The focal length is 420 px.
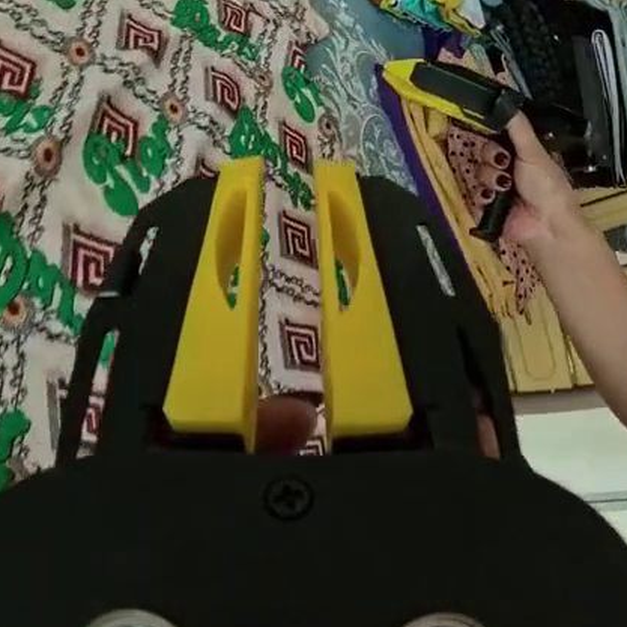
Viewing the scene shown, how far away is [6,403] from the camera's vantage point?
0.186 m

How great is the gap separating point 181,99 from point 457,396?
28.7 cm

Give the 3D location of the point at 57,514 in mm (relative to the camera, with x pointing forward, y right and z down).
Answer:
(52, -34, 31)

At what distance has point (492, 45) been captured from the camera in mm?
763

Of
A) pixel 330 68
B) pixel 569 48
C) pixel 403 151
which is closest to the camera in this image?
pixel 330 68

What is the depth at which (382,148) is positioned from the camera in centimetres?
46.0

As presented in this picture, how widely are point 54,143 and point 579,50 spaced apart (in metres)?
0.921

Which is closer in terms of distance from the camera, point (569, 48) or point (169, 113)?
point (169, 113)

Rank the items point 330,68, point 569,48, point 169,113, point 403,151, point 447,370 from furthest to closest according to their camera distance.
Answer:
point 569,48
point 403,151
point 330,68
point 169,113
point 447,370

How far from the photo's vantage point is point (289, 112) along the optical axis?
13.84 inches

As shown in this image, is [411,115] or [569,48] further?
[569,48]

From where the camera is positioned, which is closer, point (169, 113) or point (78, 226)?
point (78, 226)

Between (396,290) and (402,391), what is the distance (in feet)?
0.071

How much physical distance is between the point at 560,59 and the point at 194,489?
978 millimetres

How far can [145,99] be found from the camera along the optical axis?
252mm

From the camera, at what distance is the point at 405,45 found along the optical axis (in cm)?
57.5

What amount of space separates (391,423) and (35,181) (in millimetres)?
236

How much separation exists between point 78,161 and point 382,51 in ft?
1.589

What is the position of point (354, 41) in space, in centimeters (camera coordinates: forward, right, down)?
(47.0, 5.8, -34.8)

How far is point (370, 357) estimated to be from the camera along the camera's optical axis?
78 millimetres

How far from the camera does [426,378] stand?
75 millimetres

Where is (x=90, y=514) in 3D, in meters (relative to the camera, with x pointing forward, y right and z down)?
(0.053, -0.030, 0.030)

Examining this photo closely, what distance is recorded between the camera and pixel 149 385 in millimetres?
71
